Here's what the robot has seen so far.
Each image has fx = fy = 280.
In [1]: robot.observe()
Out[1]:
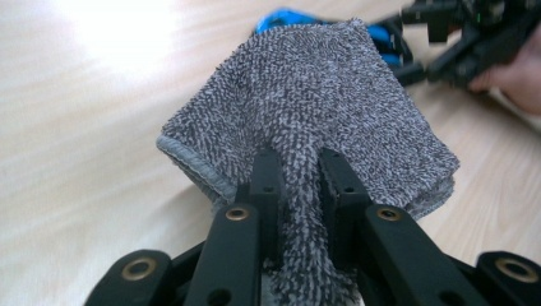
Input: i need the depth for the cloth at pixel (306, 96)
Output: In this image, the depth of the cloth at pixel (306, 96) is roughly 11.9 centimetres.
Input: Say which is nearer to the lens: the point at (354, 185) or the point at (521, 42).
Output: Of the two, the point at (354, 185) and the point at (521, 42), the one nearest the camera is the point at (354, 185).
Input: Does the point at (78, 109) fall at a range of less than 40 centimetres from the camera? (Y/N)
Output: Y
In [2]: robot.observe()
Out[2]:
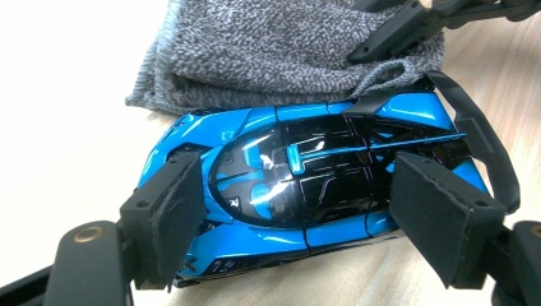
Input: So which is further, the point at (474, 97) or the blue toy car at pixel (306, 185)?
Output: Checking the point at (474, 97) against the blue toy car at pixel (306, 185), the farther from the camera turns out to be the point at (474, 97).
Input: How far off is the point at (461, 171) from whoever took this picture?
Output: From where the picture was taken, the point at (461, 171) is about 11.3 centimetres away.
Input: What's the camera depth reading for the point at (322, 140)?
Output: The distance between the lens and the point at (322, 140) is 10.6 centimetres.
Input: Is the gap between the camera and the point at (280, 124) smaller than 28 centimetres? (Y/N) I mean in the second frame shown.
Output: Y
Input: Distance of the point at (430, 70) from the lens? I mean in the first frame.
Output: Along the camera's viewing axis, the point at (430, 70) is 24.0 centimetres out.
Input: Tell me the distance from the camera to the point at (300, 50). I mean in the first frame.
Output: The distance from the camera to the point at (300, 50) is 14.3 centimetres.
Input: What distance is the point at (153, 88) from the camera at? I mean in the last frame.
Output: The point at (153, 88) is at a depth of 12.8 centimetres.
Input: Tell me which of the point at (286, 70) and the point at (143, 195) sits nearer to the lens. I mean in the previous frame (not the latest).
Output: Between the point at (143, 195) and the point at (286, 70), the nearer to the camera turns out to be the point at (286, 70).
